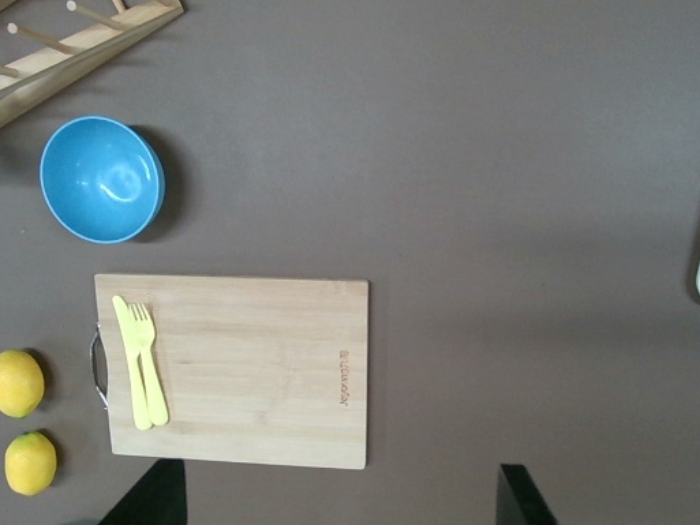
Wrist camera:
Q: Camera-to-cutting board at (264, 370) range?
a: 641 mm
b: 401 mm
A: a
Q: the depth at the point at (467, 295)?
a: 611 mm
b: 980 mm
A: a
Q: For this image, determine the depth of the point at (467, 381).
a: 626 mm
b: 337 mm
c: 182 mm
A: a
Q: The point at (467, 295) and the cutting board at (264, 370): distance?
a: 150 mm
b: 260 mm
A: b
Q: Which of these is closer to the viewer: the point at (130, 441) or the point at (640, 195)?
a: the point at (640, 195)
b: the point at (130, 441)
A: a
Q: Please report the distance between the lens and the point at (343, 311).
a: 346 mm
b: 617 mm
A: b
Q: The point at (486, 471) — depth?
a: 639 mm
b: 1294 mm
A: a
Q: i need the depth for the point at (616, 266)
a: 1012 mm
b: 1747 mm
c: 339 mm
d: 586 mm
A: d
